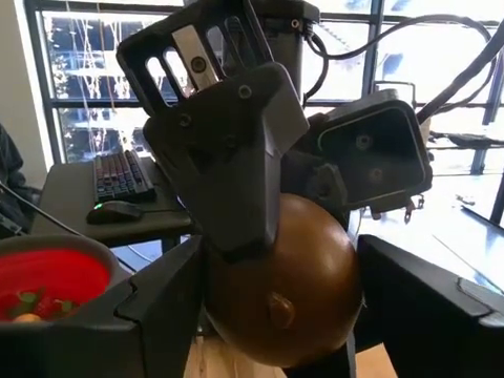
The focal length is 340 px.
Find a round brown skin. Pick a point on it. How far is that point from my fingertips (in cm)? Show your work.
Where the fingertips would meet: at (287, 246), depth ≈ 10.9 cm
Round brown skin: at (348, 284), depth ≈ 9.0 cm
Forward = object depth − fingertip depth = 9.0 − 10.9 = -1.9 cm
Right of the fingertips ≈ 1.4 cm
Down from the fingertips ≈ 0.7 cm
Distance = √(forward² + right² + down²) = √((-1.9)² + 1.4² + 0.7²) = 2.5 cm
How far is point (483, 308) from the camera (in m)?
0.061
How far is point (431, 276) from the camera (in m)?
0.075
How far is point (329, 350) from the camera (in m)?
0.091
